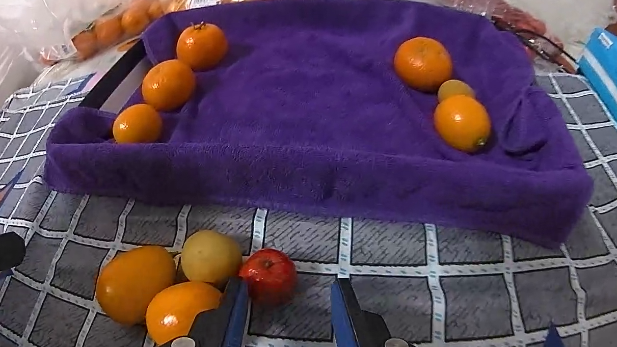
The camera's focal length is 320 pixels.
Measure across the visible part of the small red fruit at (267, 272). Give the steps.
Real size ≈ 2.4 cm
Opposite edges: (256, 251), (284, 302)
Size in the image = √((284 − 256)² + (302 − 251)²) = 58 px
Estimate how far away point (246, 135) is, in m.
0.190
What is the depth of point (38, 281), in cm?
14.7
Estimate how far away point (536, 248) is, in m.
0.124
